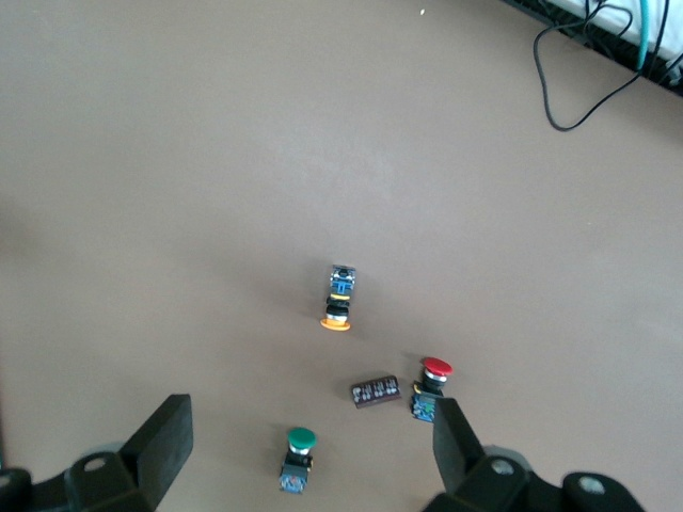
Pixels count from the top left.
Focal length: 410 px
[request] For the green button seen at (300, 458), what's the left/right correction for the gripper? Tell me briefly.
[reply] Approximately 0.044 meters left.
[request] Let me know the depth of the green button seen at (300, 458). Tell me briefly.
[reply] Somewhere near 0.549 meters.
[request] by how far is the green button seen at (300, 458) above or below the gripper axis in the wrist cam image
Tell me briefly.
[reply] Should be 0.251 meters down.
